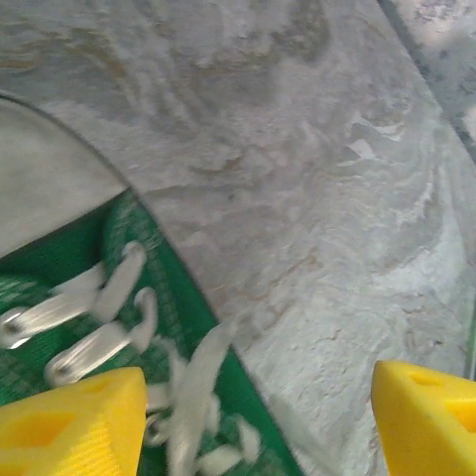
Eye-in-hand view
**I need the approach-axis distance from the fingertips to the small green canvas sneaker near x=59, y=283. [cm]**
Approximately 2.8 centimetres.

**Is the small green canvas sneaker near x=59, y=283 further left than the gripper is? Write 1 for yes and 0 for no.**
1

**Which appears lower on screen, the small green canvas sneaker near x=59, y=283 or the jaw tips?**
The jaw tips.

